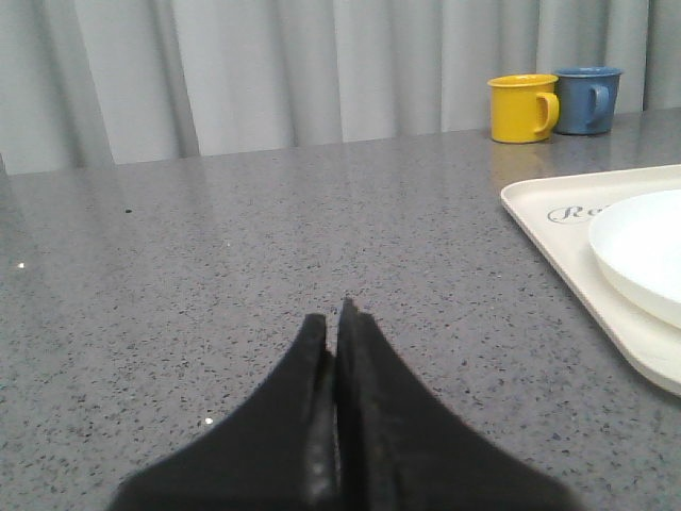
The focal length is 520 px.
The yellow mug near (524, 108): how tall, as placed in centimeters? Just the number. 6.6
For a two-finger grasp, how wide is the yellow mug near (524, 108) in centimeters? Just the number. 7.6
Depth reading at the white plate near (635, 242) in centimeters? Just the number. 33.2
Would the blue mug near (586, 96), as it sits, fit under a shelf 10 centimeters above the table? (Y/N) Y
